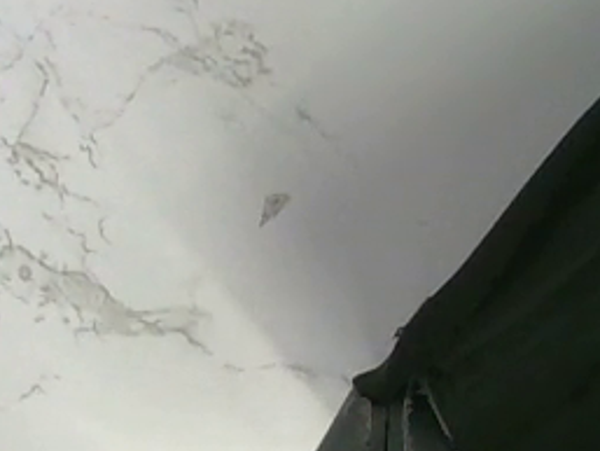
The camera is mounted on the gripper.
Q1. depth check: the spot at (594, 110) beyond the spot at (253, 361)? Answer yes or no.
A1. no

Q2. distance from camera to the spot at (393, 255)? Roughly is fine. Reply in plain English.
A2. 26 cm from the camera.

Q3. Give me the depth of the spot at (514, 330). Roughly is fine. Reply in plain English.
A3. 23 cm.

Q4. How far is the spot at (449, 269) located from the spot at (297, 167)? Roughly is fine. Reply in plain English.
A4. Looks like 5 cm.

